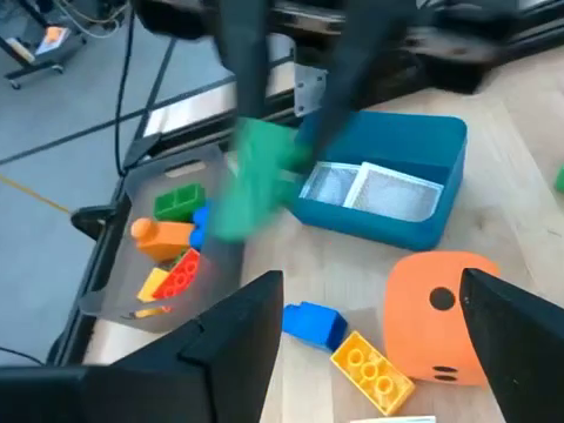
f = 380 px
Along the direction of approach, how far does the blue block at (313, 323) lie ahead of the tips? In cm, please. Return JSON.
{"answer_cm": 18.6}
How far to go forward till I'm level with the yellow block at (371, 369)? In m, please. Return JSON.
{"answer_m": 0.152}
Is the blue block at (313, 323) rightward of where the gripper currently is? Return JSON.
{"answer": false}
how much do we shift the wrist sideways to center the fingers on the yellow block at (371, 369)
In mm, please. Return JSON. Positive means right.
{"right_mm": 20}
